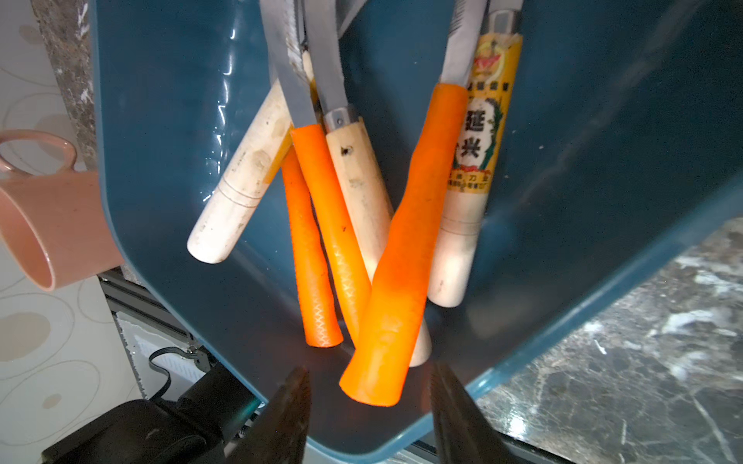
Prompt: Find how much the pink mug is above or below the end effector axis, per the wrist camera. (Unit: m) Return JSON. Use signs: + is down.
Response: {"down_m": -0.004}

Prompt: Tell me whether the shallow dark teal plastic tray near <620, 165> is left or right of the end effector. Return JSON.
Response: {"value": "right"}

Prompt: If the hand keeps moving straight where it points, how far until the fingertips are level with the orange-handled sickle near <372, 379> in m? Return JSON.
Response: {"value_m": 0.020}

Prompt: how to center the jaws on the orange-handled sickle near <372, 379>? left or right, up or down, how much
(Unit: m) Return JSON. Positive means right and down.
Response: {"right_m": 0.000, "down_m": 0.029}

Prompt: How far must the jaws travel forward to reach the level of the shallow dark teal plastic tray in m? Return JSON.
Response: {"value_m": 0.039}

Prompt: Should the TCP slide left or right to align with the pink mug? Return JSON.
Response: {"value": "left"}

